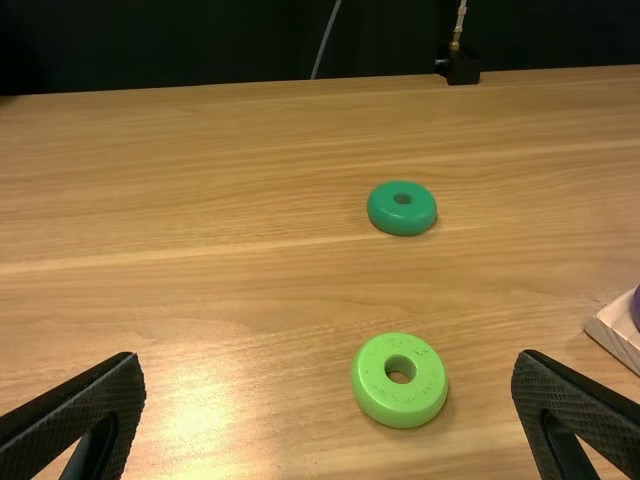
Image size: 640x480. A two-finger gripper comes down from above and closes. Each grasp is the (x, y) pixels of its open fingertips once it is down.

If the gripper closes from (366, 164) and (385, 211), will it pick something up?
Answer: No

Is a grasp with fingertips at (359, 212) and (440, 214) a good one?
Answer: Yes

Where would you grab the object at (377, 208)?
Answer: [[355, 206], [447, 220]]

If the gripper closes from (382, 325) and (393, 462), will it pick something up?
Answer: Yes

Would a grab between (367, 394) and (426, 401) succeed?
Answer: No

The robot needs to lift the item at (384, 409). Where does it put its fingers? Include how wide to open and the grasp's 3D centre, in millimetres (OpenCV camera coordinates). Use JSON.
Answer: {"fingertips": [[334, 365], [462, 407]], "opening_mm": 73, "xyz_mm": [41, 83, 218]}

